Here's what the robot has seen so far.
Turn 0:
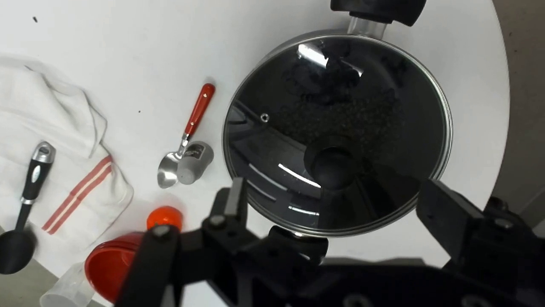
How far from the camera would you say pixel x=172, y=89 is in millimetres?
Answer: approx. 458 millimetres
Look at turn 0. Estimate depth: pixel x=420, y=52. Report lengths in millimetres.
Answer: approx. 395 millimetres
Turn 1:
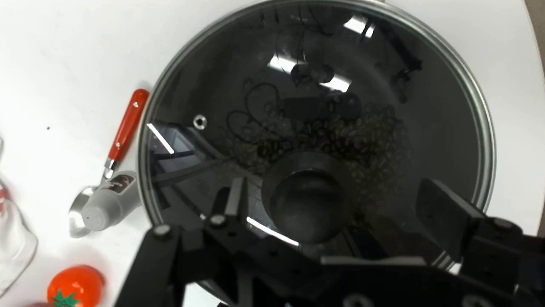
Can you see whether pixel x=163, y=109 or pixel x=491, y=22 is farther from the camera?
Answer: pixel x=491, y=22
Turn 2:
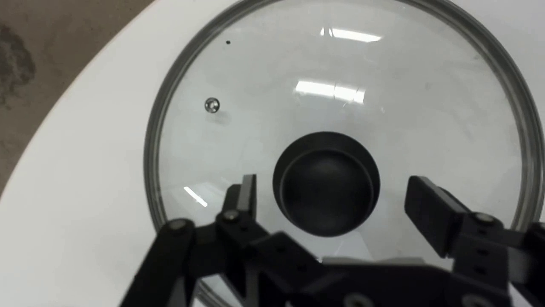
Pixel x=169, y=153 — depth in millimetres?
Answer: approx. 231 millimetres
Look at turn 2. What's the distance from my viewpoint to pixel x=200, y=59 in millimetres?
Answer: approx. 215 millimetres
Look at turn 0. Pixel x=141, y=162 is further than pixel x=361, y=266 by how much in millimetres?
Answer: approx. 428 millimetres
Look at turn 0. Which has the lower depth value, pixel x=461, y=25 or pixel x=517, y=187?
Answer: pixel x=461, y=25
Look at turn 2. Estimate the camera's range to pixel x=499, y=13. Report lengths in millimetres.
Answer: approx. 183 millimetres
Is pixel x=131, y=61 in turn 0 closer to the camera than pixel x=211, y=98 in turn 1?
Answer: no
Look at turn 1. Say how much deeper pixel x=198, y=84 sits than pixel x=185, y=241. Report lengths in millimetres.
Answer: approx. 144 millimetres
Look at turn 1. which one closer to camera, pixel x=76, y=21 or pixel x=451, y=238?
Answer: pixel x=451, y=238
